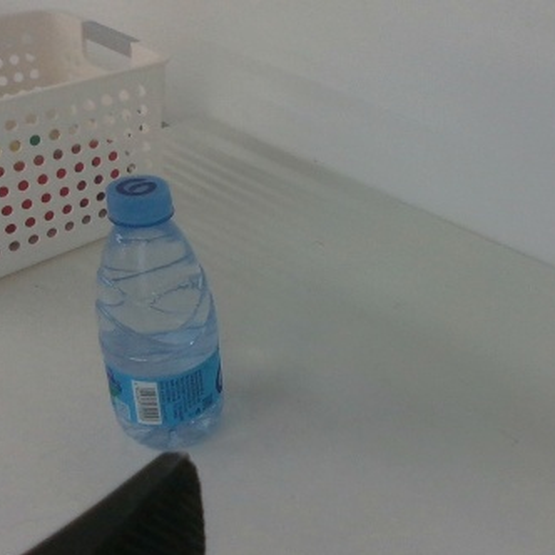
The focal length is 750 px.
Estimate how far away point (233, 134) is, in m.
0.838
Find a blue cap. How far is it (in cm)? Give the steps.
Location: (136, 194)
Edges: (107, 201), (171, 201)
Apparent span = 171 - 107 = 64 px
Physical span: about 3.1 cm
Distance = focal length * physical span / apparent span = 750 * 3.1 / 64 = 36.3 cm
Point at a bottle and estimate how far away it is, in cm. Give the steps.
Location: (159, 340)
Edges: (98, 318), (213, 304)
Apparent span = sqrt((213 - 98)^2 + (318 - 304)^2) = 116 px
Physical span: about 6.2 cm
Distance = focal length * physical span / apparent span = 750 * 6.2 / 116 = 40.1 cm
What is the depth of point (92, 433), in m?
0.471
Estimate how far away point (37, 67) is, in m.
0.720
